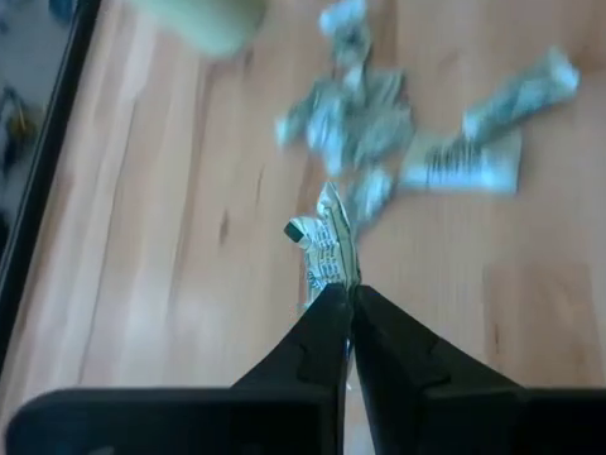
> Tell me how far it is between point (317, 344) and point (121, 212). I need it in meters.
Approximately 0.340 m.
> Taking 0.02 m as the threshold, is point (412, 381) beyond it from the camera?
Yes.
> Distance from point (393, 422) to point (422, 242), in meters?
Approximately 0.151 m.
